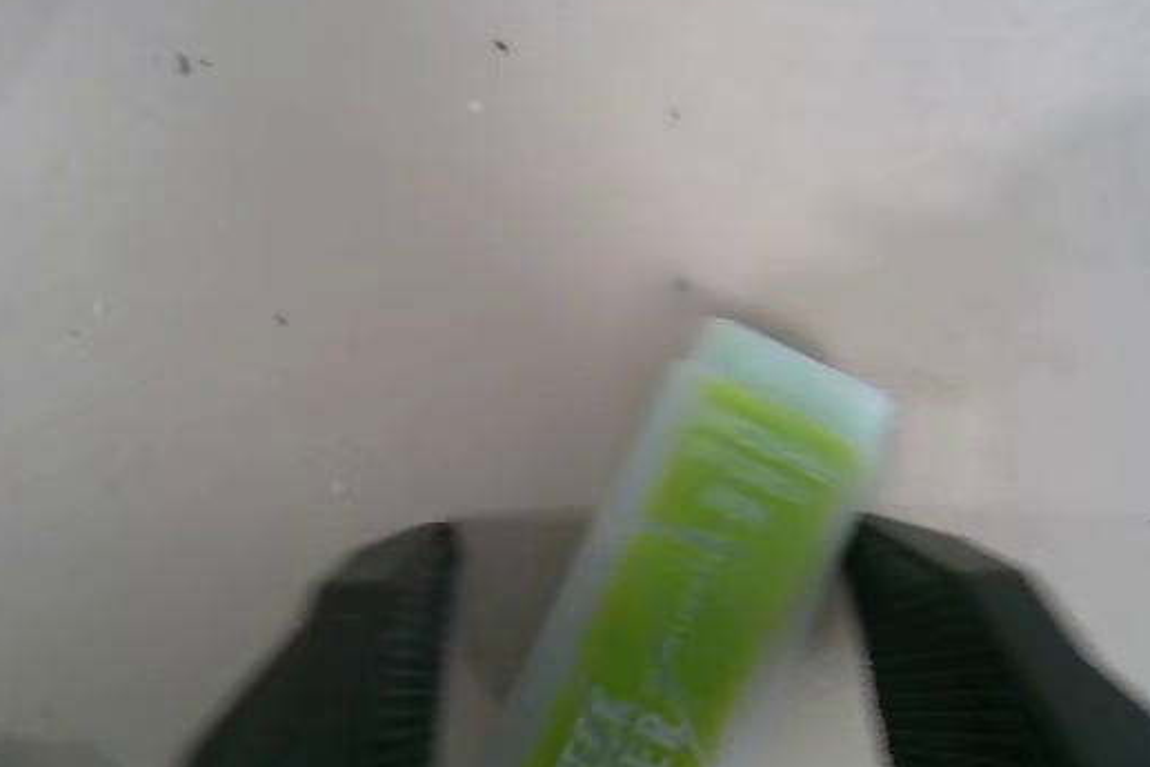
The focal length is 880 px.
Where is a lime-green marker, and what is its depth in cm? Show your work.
Pixel: (661, 670)
Edges: (534, 647), (727, 733)
Size in the image = √((727 − 534)² + (733 − 647)²) = 211 px
Real size ≈ 2.2 cm
Depth = focal length × real size / size in the image = 880 × 2.2 / 211 = 9.2 cm
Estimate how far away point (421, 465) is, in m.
0.104
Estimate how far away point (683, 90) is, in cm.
10.8
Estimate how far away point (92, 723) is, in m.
0.103
